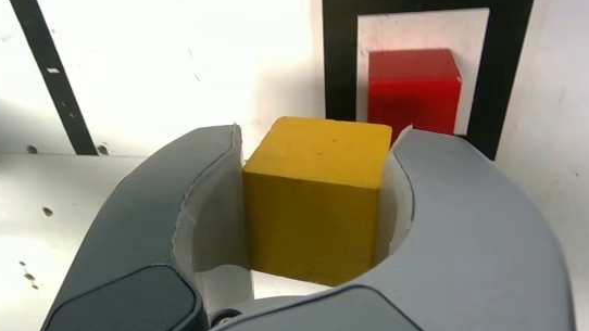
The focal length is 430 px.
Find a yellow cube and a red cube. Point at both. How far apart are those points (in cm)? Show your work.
Yellow cube: pixel (326, 227), depth: about 11.2 cm
Red cube: pixel (413, 84), depth: about 19.0 cm
Gap in the image plane: about 7.7 cm
Depth gap = 19.0 - 11.2 = 7.8 cm
Straight-line distance = sqrt(gap in the image plane^2 + depth gap^2) = sqrt(7.7^2 + 7.8^2) = 11.0 cm
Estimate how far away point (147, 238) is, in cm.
8.1
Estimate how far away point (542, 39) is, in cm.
20.4
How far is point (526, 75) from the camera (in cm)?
21.5
